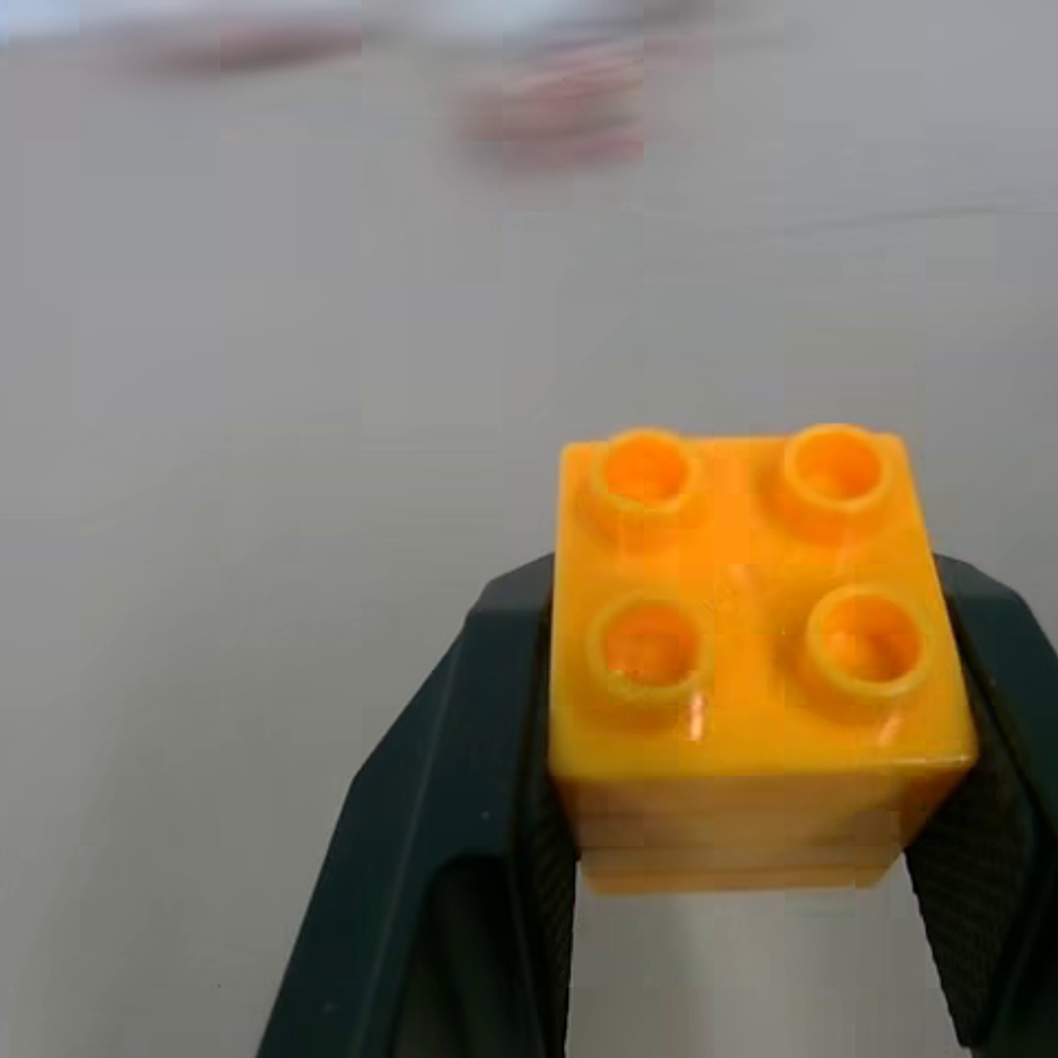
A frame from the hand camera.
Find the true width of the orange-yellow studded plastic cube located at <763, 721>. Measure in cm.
3.2
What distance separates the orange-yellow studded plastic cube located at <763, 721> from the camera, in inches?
2.6
